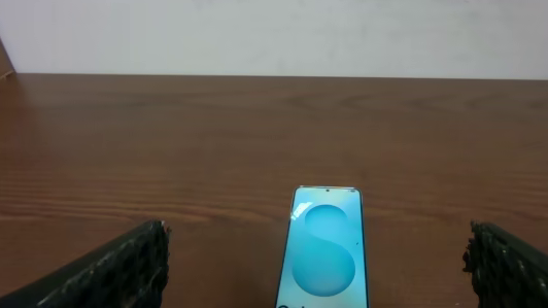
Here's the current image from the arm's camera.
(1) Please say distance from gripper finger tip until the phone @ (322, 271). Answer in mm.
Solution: Around 190 millimetres to the phone @ (322, 271).
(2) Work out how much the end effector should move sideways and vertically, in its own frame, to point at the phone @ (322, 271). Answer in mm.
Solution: It's 4 millimetres right and 150 millimetres down in the gripper's frame.
